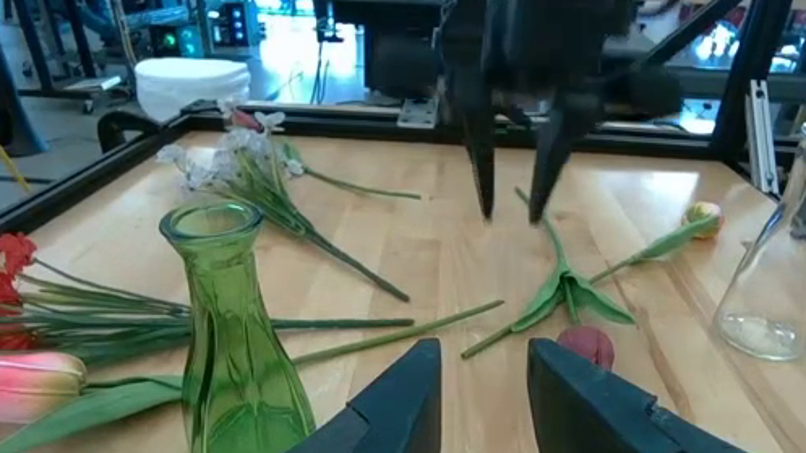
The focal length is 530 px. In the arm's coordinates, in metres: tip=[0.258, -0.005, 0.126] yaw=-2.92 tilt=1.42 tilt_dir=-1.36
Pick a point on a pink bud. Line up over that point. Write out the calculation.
Pink bud: pixel (20, 387)
Spot straight below the gripper: below the image
Offset right in the image ≈ -0.203 m
Offset up in the image ≈ 0.104 m
Image right, in the arm's axes = (cos(yaw), sin(yaw)) = (cos(-2.92), sin(-2.92)) = (-0.976, -0.220)
Image up, in the arm's axes = (-sin(yaw), cos(yaw)) = (0.220, -0.976)
Move = offset right × image right + offset up × image up = -0.203 × (-0.976, -0.220) + 0.104 × (0.220, -0.976) = (0.221, -0.057) m
Goal = tip + move = (0.258, -0.005) + (0.221, -0.057) = (0.479, -0.062) m
Length of the move = √(0.221² + (-0.057)²) = 0.228 m
Lined up before the move (within 0.02 m)? 0.228 ≥ 0.02, so no
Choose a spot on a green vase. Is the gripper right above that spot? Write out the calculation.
Green vase: pixel (247, 405)
Spot straight below the gripper: below the image
Offset right in the image ≈ -0.089 m
Offset up in the image ≈ 0.087 m
Image right, in the arm's axes = (cos(yaw), sin(yaw)) = (cos(-2.92), sin(-2.92)) = (-0.976, -0.220)
Image up, in the arm's axes = (-sin(yaw), cos(yaw)) = (0.220, -0.976)
Move = offset right × image right + offset up × image up = -0.089 × (-0.976, -0.220) + 0.087 × (0.220, -0.976) = (0.106, -0.065) m
Goal = tip + move = (0.258, -0.005) + (0.106, -0.065) = (0.364, -0.070) m
Length of the move = √(0.106² + (-0.065)²) = 0.124 m
Lined up (within 0.02 m)? 0.124 ≥ 0.02, so no
